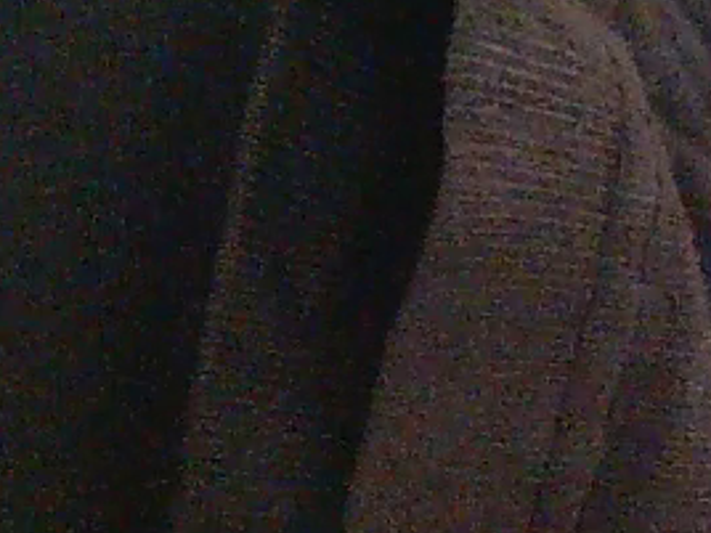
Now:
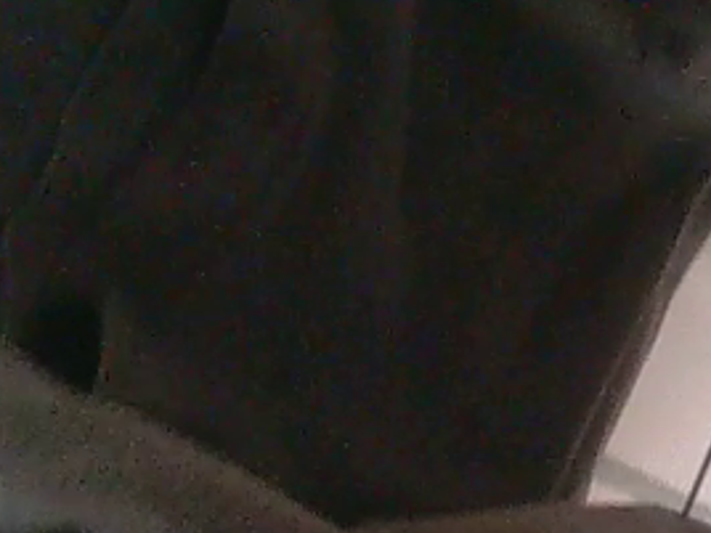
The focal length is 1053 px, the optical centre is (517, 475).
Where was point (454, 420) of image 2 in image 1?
out of view
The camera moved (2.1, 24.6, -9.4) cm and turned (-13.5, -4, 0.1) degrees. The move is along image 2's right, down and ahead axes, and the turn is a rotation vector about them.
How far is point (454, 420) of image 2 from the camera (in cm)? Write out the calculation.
Same point in image 1: out of view, so can't triangulate
Depth by eye: about 28.6 cm
